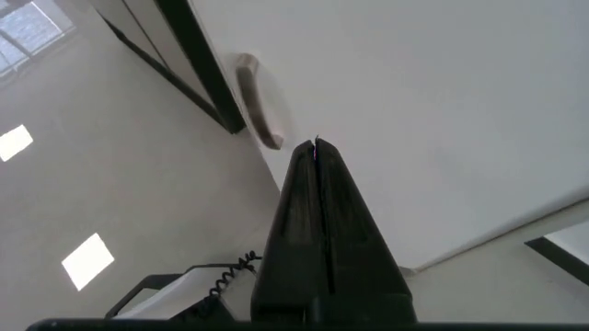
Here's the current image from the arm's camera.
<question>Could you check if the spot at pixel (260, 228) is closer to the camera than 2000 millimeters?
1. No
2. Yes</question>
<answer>2. Yes</answer>
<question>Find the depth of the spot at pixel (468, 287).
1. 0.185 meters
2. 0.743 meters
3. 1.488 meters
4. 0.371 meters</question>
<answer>2. 0.743 meters</answer>
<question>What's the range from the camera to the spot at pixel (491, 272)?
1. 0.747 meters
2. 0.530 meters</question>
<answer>1. 0.747 meters</answer>
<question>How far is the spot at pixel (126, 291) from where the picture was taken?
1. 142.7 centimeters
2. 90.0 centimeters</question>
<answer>2. 90.0 centimeters</answer>
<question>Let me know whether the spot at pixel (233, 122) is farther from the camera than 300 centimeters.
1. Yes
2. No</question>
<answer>2. No</answer>
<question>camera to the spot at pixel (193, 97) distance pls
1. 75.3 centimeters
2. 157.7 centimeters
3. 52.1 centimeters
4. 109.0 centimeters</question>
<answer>4. 109.0 centimeters</answer>
